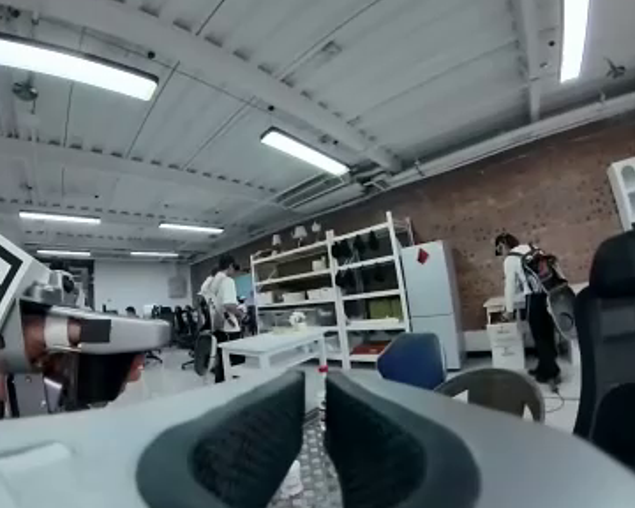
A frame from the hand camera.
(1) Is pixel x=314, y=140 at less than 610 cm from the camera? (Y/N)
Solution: Y
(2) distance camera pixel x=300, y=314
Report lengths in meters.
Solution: About 2.520 m from the camera.
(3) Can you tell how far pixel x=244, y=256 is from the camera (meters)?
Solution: 5.633 m.
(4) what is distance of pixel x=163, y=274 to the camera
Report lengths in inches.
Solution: About 198.7 in from the camera.
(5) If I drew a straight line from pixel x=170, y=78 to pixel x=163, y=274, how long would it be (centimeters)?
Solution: About 431.1 cm.
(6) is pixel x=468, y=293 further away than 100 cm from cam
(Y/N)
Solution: Y
